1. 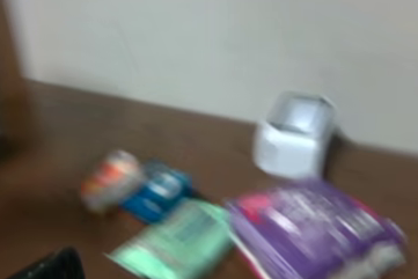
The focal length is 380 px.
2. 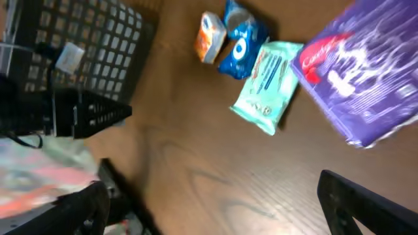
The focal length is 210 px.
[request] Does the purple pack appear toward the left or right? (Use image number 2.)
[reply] Right
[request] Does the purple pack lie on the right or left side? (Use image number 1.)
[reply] Right
